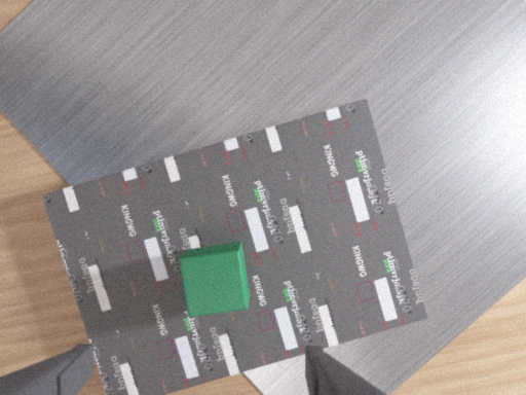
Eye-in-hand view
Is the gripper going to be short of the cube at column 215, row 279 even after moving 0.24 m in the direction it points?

Nope

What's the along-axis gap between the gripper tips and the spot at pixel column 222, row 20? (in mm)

178 mm

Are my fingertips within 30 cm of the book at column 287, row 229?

Yep

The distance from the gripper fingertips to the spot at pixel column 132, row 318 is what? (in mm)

181 mm

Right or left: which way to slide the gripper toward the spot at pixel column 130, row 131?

Left

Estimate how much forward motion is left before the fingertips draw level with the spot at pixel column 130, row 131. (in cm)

17.9 cm

